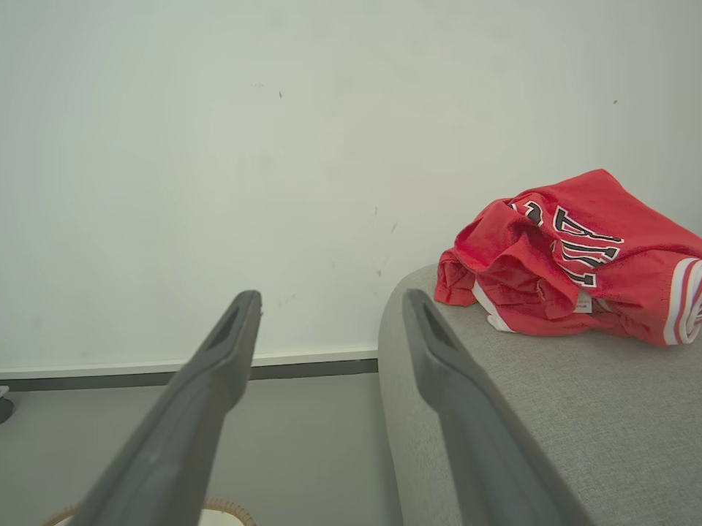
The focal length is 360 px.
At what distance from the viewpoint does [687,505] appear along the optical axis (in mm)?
191

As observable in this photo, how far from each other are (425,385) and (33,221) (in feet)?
2.870

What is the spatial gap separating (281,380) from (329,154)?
1.704ft

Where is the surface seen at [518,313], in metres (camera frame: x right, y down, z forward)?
(0.169, 0.051, 0.357)

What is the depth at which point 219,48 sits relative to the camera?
575mm

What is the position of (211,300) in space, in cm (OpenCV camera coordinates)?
(-29.6, 7.9, 74.2)

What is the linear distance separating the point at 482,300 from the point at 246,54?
52.2 centimetres

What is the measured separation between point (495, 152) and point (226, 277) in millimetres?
565

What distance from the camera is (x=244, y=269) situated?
0.718 m

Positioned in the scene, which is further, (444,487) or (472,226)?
(472,226)

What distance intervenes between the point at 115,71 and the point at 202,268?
14.24 inches

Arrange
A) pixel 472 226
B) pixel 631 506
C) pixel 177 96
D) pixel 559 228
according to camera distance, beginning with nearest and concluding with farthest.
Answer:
pixel 631 506, pixel 559 228, pixel 472 226, pixel 177 96

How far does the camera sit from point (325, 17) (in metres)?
0.564

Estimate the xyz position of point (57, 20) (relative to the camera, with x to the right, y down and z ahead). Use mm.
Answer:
(-464, -385, 548)

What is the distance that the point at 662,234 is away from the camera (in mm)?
314

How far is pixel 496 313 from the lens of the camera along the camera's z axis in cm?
37.1

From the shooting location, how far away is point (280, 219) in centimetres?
68.1

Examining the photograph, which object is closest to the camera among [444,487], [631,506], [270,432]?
[631,506]

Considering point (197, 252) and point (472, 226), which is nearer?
point (472, 226)

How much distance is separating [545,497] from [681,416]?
11.65 inches

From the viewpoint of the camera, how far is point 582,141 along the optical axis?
63.9 cm

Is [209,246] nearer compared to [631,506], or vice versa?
[631,506]

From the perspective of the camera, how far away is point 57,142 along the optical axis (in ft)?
2.030
